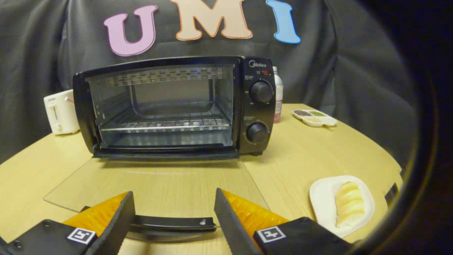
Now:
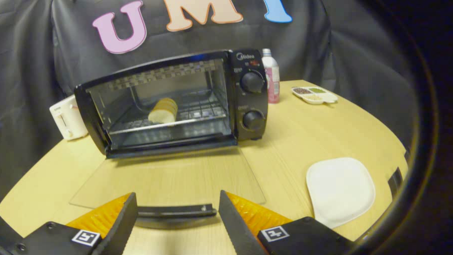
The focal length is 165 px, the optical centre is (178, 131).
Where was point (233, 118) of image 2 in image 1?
[237, 129]
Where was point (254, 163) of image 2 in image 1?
[254, 177]
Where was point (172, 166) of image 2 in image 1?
[164, 174]
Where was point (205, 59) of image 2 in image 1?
[215, 64]
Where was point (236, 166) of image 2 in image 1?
[235, 179]
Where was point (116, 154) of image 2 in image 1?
[104, 154]
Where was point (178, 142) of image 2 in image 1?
[173, 149]
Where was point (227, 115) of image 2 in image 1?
[229, 126]
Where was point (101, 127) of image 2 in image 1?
[93, 122]
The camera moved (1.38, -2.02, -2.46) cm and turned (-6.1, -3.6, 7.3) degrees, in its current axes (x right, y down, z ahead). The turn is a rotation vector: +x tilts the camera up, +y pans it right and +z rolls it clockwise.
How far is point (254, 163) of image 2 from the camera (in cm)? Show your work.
In image 1: (254, 177)
Lens distortion: too large to triangulate
Estimated depth ≈ 26.3 cm
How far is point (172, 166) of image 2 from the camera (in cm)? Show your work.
In image 1: (164, 174)
Lens distortion: too large to triangulate
Estimated depth ≈ 30.0 cm
